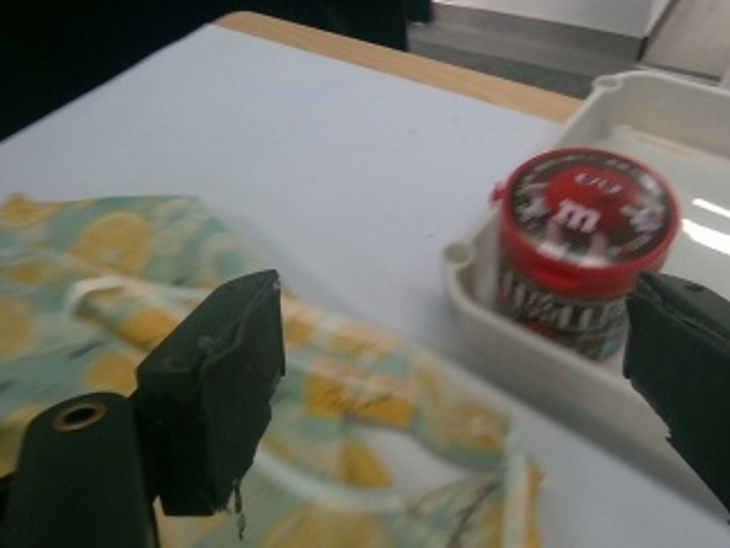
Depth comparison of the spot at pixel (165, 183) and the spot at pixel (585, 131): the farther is the spot at pixel (165, 183).
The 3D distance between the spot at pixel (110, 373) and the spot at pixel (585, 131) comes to 278 millimeters.
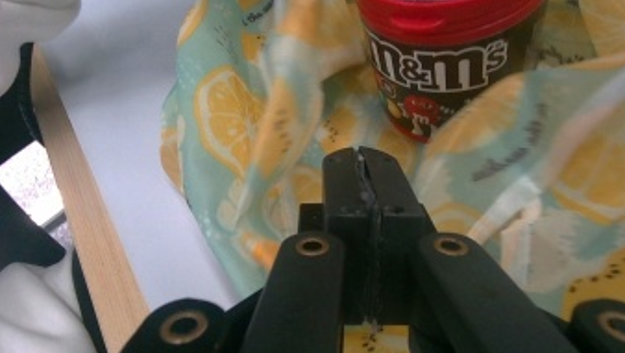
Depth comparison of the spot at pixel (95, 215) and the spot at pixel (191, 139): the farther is the spot at pixel (95, 215).
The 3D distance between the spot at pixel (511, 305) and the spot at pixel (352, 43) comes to 153 millimeters.
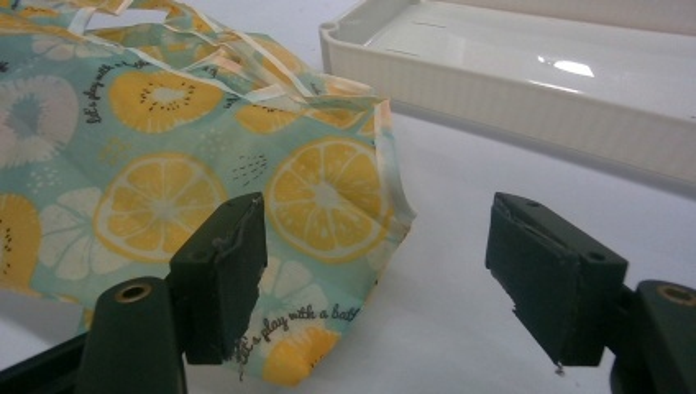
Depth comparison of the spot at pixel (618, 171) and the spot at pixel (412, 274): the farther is the spot at pixel (618, 171).
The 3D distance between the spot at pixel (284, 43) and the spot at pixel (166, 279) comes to 330 millimeters.
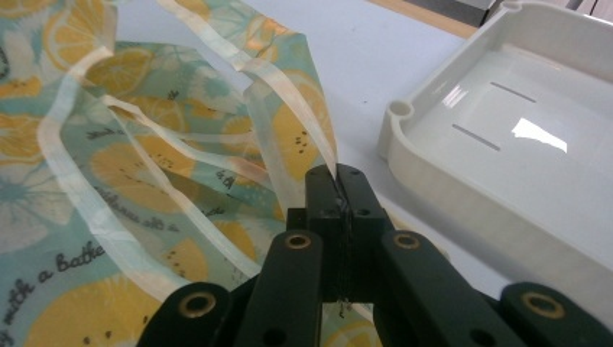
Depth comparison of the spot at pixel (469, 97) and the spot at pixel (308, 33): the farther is the spot at pixel (308, 33).
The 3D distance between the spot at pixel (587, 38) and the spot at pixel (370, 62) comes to 164 millimeters.
